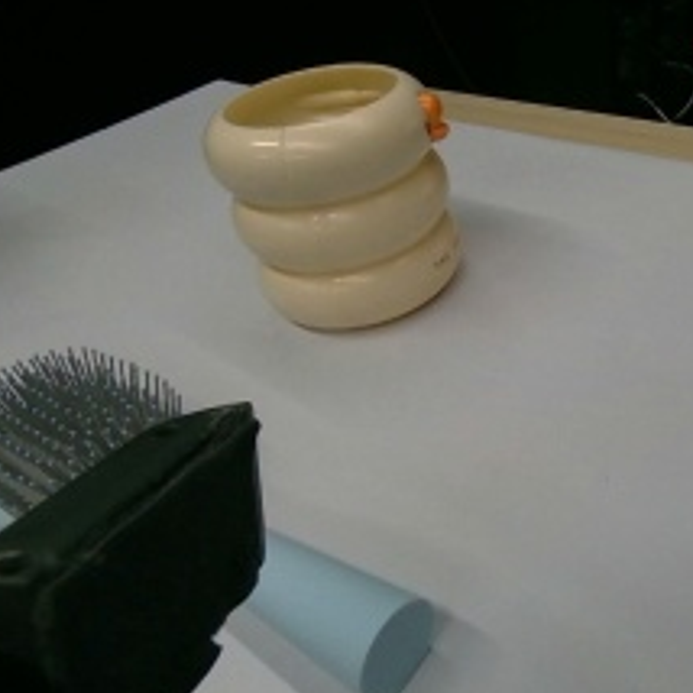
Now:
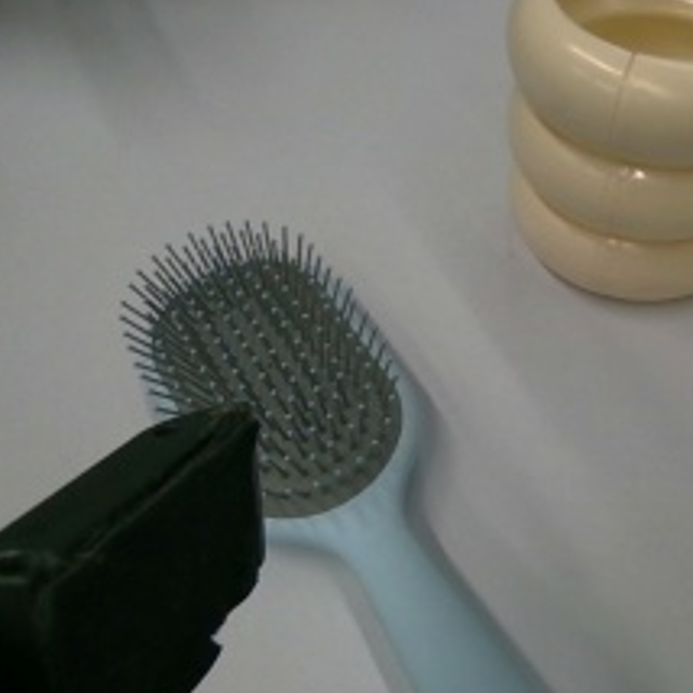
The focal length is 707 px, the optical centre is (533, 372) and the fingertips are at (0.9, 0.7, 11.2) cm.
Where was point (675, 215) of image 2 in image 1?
[374, 236]
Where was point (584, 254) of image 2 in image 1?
[322, 296]
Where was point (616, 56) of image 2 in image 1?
[271, 135]
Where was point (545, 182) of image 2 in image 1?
[270, 252]
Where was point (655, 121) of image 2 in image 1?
[316, 167]
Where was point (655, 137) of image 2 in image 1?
[323, 177]
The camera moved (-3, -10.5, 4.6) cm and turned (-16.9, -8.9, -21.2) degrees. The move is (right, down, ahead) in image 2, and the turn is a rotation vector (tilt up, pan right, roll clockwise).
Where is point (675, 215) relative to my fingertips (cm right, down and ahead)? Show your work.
In image 1: (374, 236)
Lens distortion: small
With the camera's turn undone = (374, 236) rotated by (16.9, 8.9, 21.2) degrees = (579, -26)
Shift in y = -26 - 215 = -241 px
Pixels from centre = -26 - 372 = -398 px
Depth = (focal length * move down - pixels from centre * move ahead) / shift = (707 * (-10.5) - (-398) * 4.6) / (-241) = (-7423.5 - (-1830.8)) / (-241) = -5592.7 / (-241) = 23.2 cm
Right of the camera = (x - centre x) * depth / focal length = (675 - 533) * 23.2 / 707 = 4.7 cm
Down from the camera = (y - centre y) * depth / focal length = (215 - 372) * 23.2 / 707 = -5.2 cm
From the fingertips = (right, down, depth) - fingertips = (4.7, -5.2, 23.2) - (0.9, 0.7, 11.2) = (3.8, -5.9, 12.0) cm
Between the fingers? no
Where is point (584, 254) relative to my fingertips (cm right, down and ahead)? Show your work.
In image 1: (322, 296)
Lens distortion: small
With the camera's turn undone = (322, 296) rotated by (16.9, 8.9, 21.2) degrees = (505, 24)
Shift in y = 24 - 254 = -230 px
Pixels from centre = 24 - 372 = -348 px
Depth = (focal length * move down - pixels from centre * move ahead) / shift = (707 * (-10.5) - (-348) * 4.6) / (-230) = (-7423.5 - (-1600.8)) / (-230) = -5822.7 / (-230) = 25.3 cm
Right of the camera = (x - centre x) * depth / focal length = (584 - 533) * 25.3 / 707 = 1.8 cm
Down from the camera = (y - centre y) * depth / focal length = (254 - 372) * 25.3 / 707 = -4.2 cm
From the fingertips = (right, down, depth) - fingertips = (1.8, -4.2, 25.3) - (0.9, 0.7, 11.2) = (0.9, -4.9, 14.1) cm
Between the fingers? no
